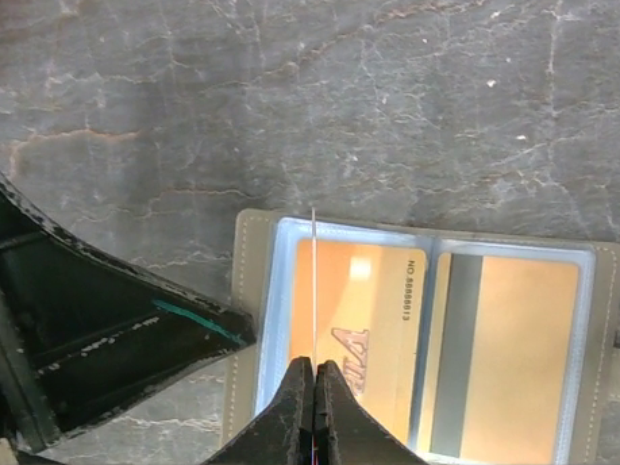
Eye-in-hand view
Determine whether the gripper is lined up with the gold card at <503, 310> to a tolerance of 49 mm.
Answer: No
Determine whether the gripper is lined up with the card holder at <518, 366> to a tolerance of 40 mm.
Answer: No
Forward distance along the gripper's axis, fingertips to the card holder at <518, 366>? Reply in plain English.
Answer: Along where the gripper points, the separation between its tips and the card holder at <518, 366> is 37 mm.
